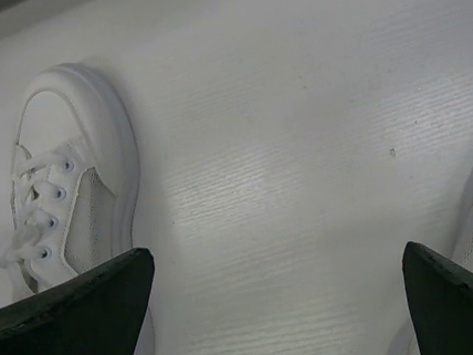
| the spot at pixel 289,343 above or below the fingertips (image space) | below |
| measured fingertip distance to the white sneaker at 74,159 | 21.4 centimeters |
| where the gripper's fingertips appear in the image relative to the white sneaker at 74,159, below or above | below |
